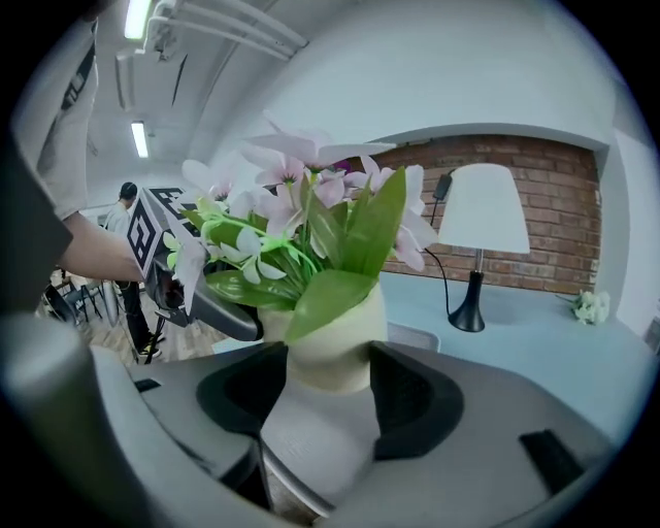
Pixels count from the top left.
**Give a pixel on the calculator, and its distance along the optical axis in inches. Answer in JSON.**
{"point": null, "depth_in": null}

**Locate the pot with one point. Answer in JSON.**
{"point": [331, 355]}

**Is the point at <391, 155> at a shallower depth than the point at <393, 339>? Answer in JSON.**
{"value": false}

